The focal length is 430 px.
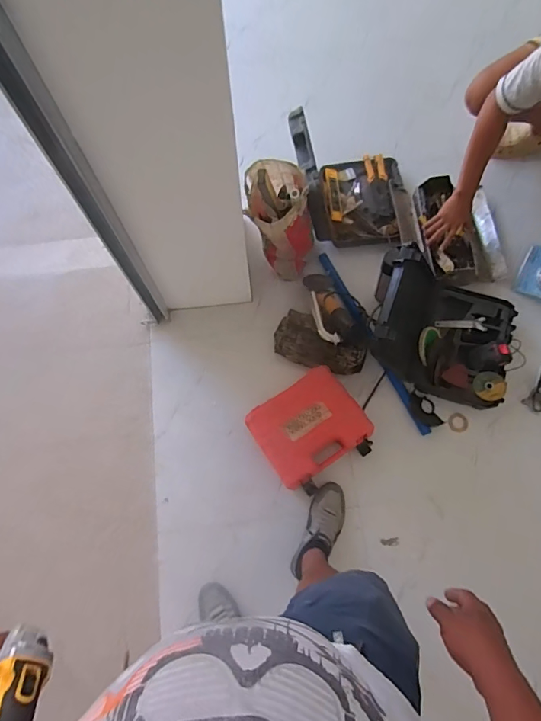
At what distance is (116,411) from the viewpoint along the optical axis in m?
1.393

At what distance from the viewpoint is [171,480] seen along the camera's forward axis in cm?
130.6

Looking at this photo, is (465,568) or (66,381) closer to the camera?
(465,568)

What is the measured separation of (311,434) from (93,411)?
72.9 centimetres

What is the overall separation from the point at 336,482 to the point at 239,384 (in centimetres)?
42.7

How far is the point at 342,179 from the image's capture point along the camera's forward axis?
159.0cm

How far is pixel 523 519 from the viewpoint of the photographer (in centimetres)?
124.0

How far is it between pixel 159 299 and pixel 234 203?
1.275 feet

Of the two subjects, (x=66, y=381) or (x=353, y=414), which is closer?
(x=353, y=414)

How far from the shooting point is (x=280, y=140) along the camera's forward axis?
1.768 metres

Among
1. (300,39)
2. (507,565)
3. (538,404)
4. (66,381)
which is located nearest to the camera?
(507,565)

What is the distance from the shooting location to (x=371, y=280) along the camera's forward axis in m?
1.463

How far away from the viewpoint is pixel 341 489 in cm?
126.2

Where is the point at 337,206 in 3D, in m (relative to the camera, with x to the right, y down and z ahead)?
(0.241, -0.552, 1.546)

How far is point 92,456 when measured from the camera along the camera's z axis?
53.83 inches

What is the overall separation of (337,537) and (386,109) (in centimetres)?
163.7

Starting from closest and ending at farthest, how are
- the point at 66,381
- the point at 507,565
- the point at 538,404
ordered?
the point at 507,565
the point at 538,404
the point at 66,381

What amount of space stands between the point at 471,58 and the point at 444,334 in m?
1.313

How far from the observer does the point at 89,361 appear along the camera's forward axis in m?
1.493

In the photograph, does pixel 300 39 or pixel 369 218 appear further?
pixel 300 39

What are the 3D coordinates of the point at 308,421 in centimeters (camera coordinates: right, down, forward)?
(10.9, 17.7, 124.8)

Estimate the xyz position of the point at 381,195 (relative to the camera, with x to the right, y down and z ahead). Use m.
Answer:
(0.396, -0.589, 1.543)

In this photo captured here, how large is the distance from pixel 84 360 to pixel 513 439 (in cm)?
141.8
